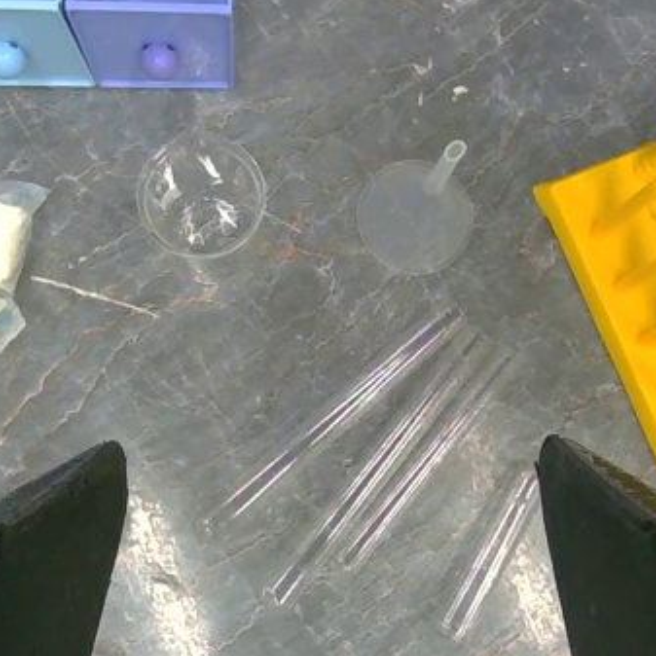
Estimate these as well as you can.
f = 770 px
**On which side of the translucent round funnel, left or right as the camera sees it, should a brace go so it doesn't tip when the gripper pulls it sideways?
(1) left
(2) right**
(1)

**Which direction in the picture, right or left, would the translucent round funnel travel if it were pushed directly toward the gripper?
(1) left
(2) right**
(1)

